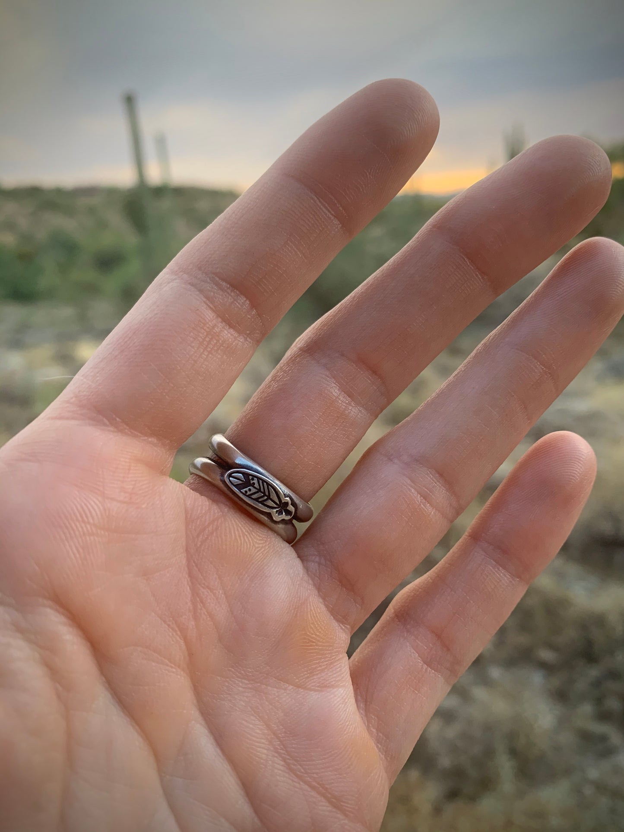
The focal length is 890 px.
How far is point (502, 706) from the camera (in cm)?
18.2
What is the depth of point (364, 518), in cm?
14.9
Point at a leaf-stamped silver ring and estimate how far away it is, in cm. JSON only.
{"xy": [252, 487], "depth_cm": 14.2}
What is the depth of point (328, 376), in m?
0.15
